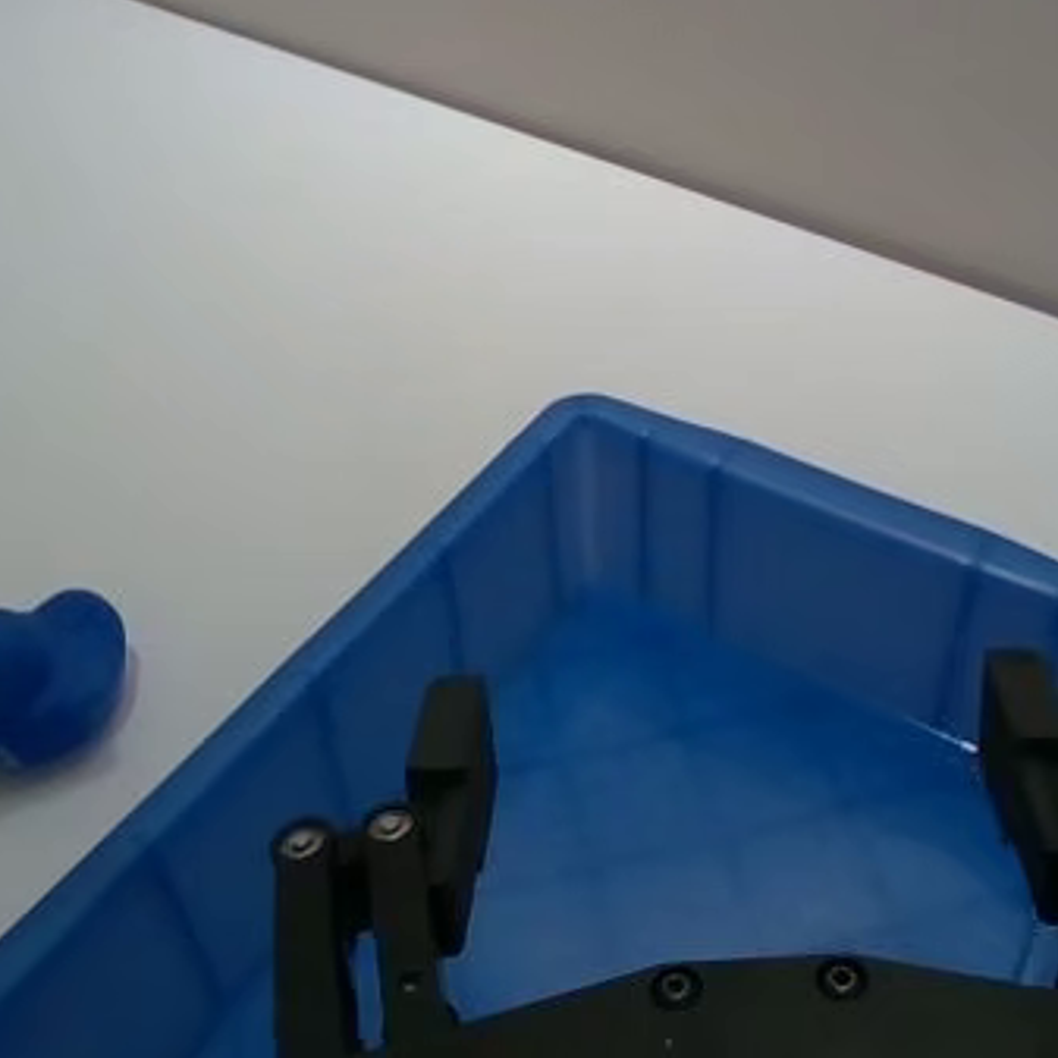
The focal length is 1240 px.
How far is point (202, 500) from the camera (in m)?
0.418
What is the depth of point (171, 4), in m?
0.724
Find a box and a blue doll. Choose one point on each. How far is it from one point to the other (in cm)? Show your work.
Box: at (739, 557), depth ≈ 34.6 cm
Blue doll: at (26, 679), depth ≈ 31.9 cm
Offset in the image plane ≈ 18.8 cm
Depth offset = 34.6 − 31.9 = 2.7 cm
Distance = √(offset in the image plane² + depth offset²) = √(18.8² + 2.7²) = 19.0 cm
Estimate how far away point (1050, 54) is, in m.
0.460
